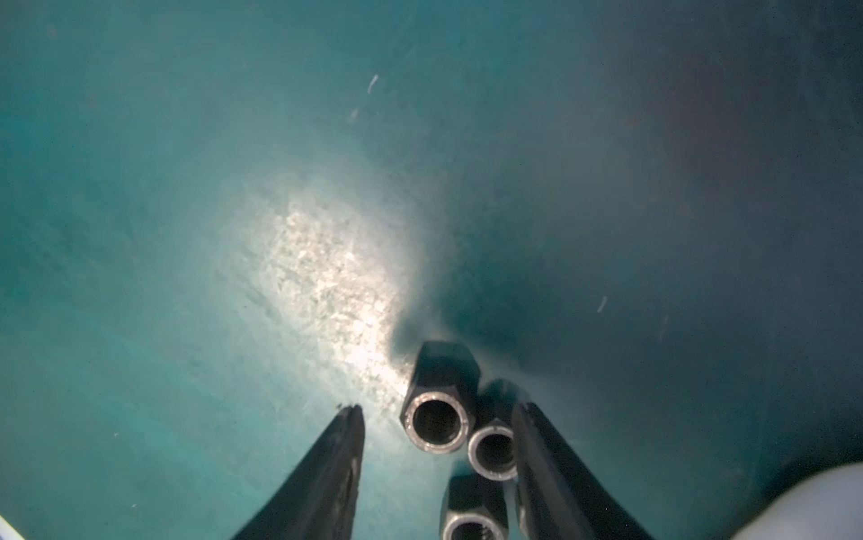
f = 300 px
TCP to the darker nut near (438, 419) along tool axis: 1.0 cm
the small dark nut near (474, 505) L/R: right
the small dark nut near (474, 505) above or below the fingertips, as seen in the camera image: below
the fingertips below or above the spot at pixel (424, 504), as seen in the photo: above
